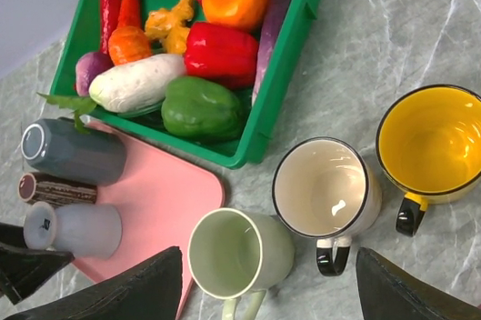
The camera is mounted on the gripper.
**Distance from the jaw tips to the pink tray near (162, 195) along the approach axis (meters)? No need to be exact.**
Approx. 0.25m.

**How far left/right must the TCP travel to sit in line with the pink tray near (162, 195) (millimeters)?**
I'd say 163mm to the left.

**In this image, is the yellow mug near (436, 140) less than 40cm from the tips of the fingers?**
yes

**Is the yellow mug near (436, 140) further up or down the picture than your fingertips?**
The yellow mug near (436, 140) is further up in the picture.

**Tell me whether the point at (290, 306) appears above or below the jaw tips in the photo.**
In the photo, the point at (290, 306) is below the jaw tips.

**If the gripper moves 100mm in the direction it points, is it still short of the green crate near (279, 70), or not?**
yes

